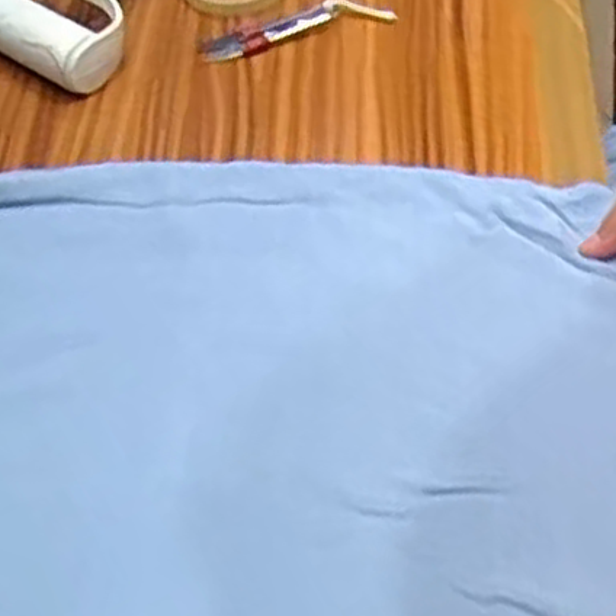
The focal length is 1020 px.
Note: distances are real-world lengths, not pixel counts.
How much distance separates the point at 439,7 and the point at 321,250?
23.6 centimetres

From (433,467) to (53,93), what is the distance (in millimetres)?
369

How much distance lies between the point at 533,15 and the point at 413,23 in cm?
8.3

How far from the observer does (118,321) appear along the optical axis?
57.4 cm

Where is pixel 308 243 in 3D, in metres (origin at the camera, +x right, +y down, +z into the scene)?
(0.000, -0.038, 0.592)

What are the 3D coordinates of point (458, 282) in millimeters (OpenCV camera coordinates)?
(82, -15, 567)

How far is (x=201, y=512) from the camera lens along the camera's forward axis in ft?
1.632

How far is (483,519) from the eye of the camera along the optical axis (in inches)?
19.35

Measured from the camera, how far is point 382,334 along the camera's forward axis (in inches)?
21.75

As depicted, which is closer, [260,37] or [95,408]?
[95,408]

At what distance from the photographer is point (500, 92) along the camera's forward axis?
0.662m

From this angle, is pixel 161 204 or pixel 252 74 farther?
pixel 252 74

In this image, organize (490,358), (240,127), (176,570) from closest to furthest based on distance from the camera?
1. (176,570)
2. (490,358)
3. (240,127)

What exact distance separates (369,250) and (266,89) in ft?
0.529

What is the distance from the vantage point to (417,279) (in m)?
0.571

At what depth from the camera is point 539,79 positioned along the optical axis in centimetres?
66.4

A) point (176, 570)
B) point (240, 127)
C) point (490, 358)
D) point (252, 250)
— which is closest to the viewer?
point (176, 570)

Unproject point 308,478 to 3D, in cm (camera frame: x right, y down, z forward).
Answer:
(0.0, 8.2, 50.6)

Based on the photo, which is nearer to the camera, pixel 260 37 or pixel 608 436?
pixel 608 436

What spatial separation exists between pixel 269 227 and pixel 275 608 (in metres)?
0.224

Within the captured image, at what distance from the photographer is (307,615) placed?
0.468m

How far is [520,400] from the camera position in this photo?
52.2 cm

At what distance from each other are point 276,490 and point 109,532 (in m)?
0.082
